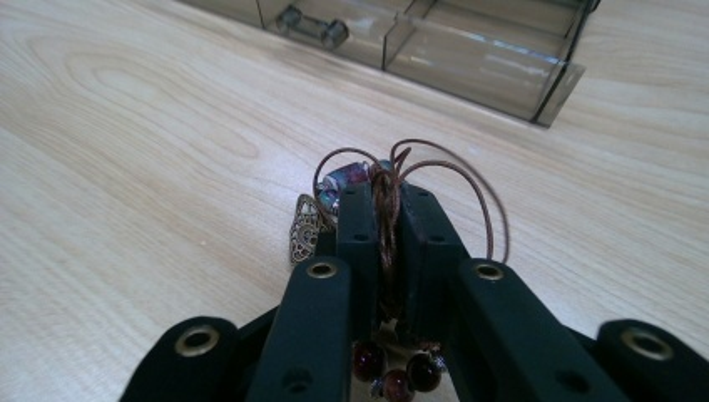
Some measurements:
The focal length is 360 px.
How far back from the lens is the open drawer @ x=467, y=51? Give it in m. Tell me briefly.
Close to 0.144 meters.

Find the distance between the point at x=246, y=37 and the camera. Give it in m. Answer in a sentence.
The depth is 0.192 meters.

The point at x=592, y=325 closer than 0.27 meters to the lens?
Yes

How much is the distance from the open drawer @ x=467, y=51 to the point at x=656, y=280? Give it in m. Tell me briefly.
Straight line: 0.104 meters.

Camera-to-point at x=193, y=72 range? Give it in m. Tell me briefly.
0.176 meters from the camera.

